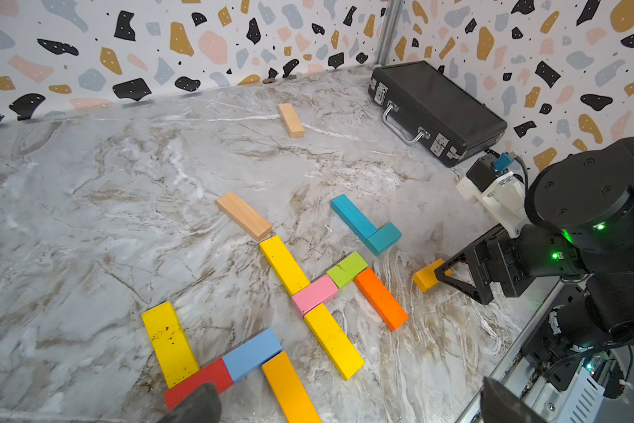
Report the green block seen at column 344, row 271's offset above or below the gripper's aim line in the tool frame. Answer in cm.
The up/down move of the end effector in its own frame that lines it up with the green block seen at column 344, row 271 is 11.9 centimeters down.
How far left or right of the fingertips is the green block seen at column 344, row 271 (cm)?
0.7 centimeters left to line up with the green block seen at column 344, row 271.
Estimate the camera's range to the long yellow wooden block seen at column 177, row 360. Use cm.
Depth: 28.4 centimeters.
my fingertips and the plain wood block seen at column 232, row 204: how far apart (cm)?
37.2 centimeters in a straight line.
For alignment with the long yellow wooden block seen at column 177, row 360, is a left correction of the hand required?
yes
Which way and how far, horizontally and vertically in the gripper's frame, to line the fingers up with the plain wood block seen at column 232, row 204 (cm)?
To center the plain wood block seen at column 232, row 204 on the tool axis, the gripper moves 17.8 centimeters left and 4.3 centimeters down.
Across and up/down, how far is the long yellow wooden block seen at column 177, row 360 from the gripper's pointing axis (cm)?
The alignment correction needed for the long yellow wooden block seen at column 177, row 360 in the end effector's frame is 18.5 centimeters left and 14.4 centimeters down.
